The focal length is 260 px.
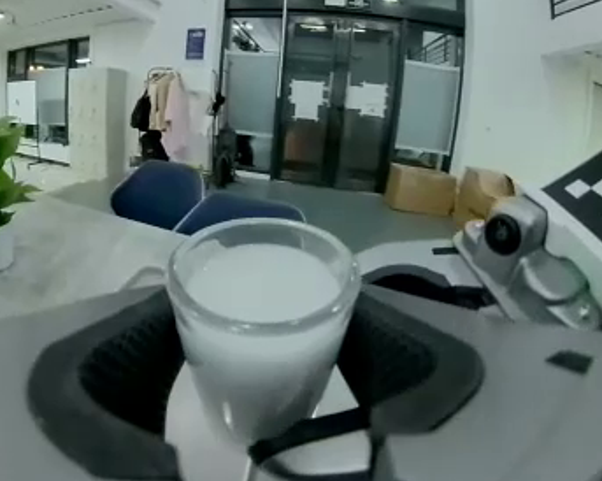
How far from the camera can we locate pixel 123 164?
138.65 inches

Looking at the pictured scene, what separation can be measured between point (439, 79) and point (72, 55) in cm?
646.0

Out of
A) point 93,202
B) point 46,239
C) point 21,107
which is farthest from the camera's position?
point 21,107

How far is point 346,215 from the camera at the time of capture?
314.2cm

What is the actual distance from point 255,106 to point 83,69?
2776 millimetres

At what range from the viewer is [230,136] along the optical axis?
11.061 ft

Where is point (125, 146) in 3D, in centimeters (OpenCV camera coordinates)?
(-277.3, -135.5, 343.0)

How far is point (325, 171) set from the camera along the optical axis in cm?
381.9

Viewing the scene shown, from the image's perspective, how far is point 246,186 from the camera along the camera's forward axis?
3.554 meters

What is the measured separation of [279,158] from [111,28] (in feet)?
11.607

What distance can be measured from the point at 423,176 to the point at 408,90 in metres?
1.256

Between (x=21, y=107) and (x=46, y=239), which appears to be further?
(x=21, y=107)

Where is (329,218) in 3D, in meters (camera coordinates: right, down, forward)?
(0.315, -0.237, 2.999)

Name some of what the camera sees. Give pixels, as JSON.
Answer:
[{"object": "cup", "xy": [260, 313]}]

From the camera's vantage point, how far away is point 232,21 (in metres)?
2.868

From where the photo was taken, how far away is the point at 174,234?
660 mm

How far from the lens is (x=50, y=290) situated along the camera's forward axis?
1.234 ft

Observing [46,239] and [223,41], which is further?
[223,41]
